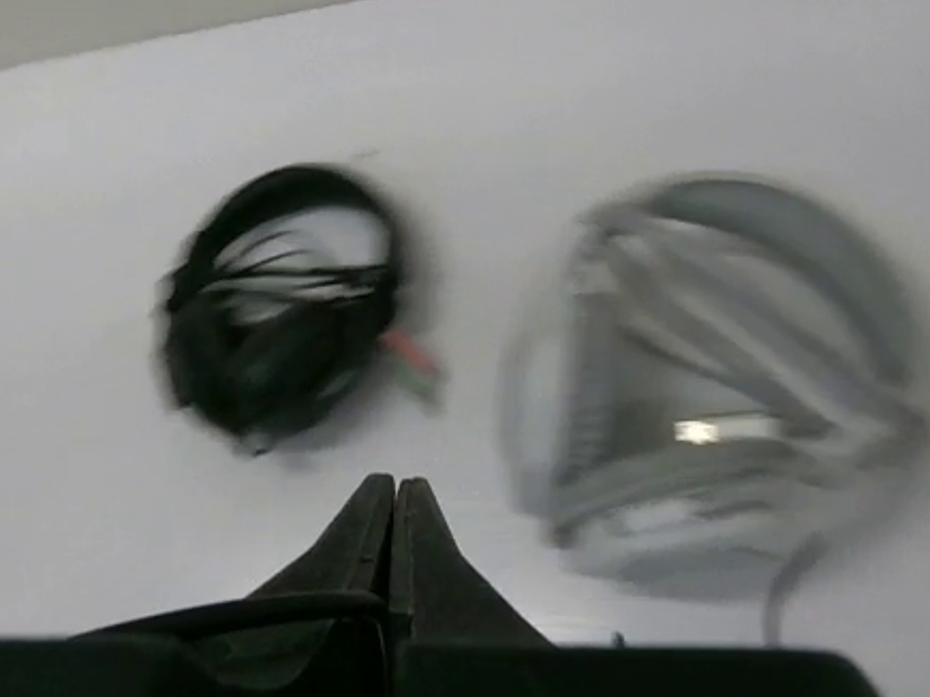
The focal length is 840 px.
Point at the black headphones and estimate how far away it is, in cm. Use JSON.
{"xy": [270, 338], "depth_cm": 47.2}
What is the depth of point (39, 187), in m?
0.689
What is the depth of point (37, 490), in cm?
58.0
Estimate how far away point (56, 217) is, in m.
0.670
